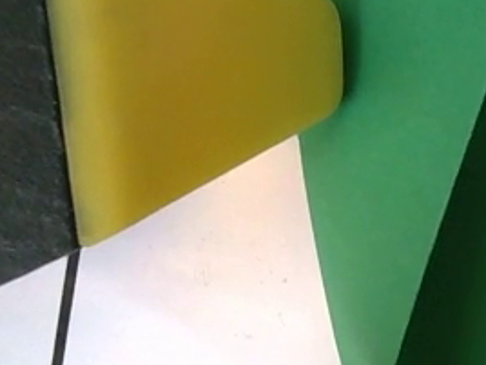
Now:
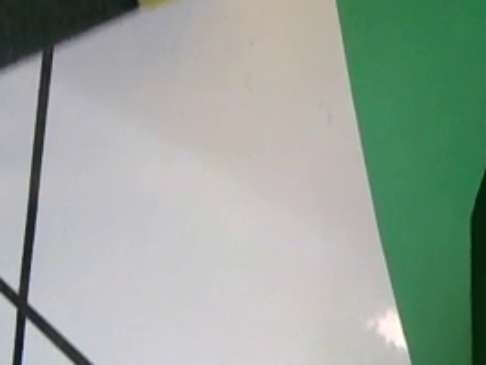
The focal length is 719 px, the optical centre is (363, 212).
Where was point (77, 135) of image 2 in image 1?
[100, 340]
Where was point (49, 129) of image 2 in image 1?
[72, 330]
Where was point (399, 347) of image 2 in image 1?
out of view
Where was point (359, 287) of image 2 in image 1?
out of view
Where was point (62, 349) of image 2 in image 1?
out of view
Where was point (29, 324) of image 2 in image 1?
out of view
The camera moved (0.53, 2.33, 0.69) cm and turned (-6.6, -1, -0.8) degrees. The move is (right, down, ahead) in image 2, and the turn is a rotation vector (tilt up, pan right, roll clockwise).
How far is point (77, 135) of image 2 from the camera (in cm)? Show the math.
In image 1: (100, 340)
Lens distortion: small
Corrected for the turn = (100, 340) rotated by (6.6, 1, 0.8) degrees = (116, 252)
Disparity in y = 252 − 135 = 117 px
Pixels from centre = 252 − 212 = 40 px
Depth = (focal length × move down − pixels from centre × move ahead) ÷ disparity = (719 × 2.33 − 40 × 0.69) ÷ 117 = (1675.27 − 27.6) ÷ 117 = 1647.67 ÷ 117 = 14.1 cm
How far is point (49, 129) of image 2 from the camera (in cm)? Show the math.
In image 1: (72, 330)
Lens distortion: small
Corrected for the turn = (72, 330) rotated by (6.6, 1, 0.8) degrees = (89, 242)
Disparity in y = 242 − 129 = 113 px
Pixels from centre = 242 − 212 = 30 px
Depth = (focal length × move down − pixels from centre × move ahead) ÷ disparity = (719 × 2.33 − 30 × 0.69) ÷ 113 = (1675.27 − 20.7) ÷ 113 = 1654.57 ÷ 113 = 14.6 cm
